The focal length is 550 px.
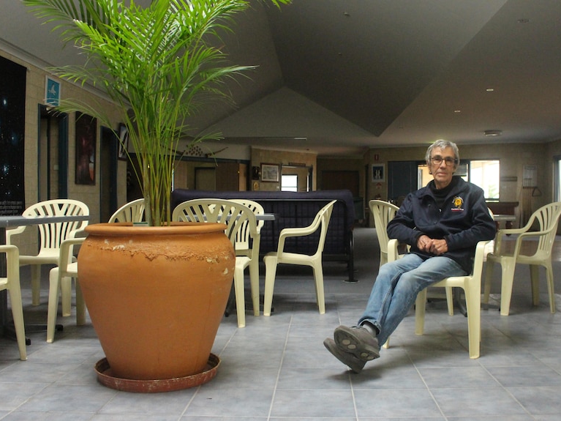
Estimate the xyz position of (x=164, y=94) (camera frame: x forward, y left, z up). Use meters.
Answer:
(2.33, 0.49, 0.49)

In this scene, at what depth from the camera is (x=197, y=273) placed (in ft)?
6.95

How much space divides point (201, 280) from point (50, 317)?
4.23 feet

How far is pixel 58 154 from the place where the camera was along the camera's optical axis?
7.62m

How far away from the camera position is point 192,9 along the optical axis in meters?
2.30

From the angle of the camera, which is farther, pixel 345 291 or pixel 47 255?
pixel 345 291

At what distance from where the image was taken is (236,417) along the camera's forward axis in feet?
6.23

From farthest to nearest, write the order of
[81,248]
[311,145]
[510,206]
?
1. [311,145]
2. [510,206]
3. [81,248]

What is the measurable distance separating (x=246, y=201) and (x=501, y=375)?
226 cm

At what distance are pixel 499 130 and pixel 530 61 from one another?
6286mm

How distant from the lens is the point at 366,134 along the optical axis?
46.5 ft

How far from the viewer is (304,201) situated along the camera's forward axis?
5646 mm

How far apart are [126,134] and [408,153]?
29.6 ft

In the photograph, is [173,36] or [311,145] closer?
[173,36]

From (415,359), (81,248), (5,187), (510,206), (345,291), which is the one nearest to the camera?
(81,248)

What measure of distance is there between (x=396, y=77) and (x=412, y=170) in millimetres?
7910

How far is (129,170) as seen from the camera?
469 inches

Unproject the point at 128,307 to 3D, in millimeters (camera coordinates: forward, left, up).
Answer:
(2097, 573, -364)

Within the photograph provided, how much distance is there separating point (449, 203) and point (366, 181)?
14.4 meters

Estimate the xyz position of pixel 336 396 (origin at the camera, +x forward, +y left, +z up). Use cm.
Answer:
(212, -22, -71)

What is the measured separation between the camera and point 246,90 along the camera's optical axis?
488 inches

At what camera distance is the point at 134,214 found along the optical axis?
3659mm
